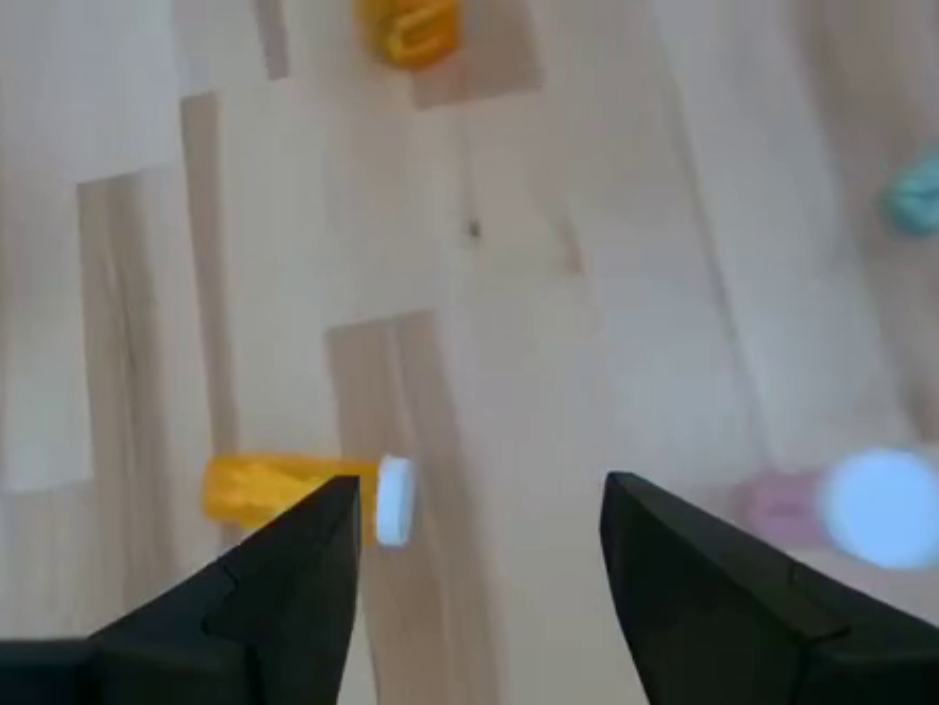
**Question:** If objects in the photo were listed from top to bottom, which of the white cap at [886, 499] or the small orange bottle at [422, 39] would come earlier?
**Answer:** the small orange bottle

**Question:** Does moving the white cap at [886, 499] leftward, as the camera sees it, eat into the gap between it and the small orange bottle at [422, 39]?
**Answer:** yes

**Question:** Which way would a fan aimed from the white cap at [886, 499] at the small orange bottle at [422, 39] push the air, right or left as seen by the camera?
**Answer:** left

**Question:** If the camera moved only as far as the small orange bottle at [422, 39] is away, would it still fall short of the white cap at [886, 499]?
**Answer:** no

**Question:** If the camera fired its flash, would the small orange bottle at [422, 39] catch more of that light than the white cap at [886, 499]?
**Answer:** no

